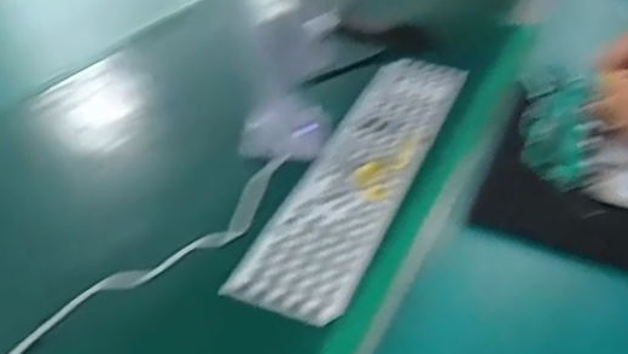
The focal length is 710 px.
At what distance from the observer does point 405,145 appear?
78.7 cm

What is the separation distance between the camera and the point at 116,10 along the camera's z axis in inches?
87.26

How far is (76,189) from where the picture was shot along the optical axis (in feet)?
3.780

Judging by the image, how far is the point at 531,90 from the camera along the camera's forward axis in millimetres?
882

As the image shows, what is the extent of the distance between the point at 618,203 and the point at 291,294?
1.175ft

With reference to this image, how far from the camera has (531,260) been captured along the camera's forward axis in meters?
0.684

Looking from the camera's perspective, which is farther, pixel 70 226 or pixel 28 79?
pixel 28 79

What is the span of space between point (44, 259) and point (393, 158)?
608mm

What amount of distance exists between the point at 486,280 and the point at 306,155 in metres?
0.218

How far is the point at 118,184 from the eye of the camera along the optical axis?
123.4 centimetres

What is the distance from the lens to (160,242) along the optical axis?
48.77 inches

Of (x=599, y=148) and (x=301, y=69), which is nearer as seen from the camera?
(x=599, y=148)

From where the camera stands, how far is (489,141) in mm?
822

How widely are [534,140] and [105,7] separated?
5.703 ft

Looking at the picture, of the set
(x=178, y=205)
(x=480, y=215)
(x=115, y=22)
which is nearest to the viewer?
(x=480, y=215)

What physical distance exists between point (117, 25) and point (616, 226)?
5.946 ft

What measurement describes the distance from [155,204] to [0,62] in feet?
4.209

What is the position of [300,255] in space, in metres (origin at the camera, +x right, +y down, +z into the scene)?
(-0.012, 0.067, 0.614)

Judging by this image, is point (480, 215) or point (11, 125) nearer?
point (480, 215)

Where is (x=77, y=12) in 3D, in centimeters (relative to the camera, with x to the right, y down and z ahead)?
(-73.3, -51.0, 221.2)

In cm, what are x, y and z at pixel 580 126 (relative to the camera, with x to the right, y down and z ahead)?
(28.7, -5.5, 77.4)

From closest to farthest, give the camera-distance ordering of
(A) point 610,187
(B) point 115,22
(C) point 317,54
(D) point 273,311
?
(D) point 273,311 < (A) point 610,187 < (C) point 317,54 < (B) point 115,22

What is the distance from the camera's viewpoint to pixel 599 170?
2.431ft
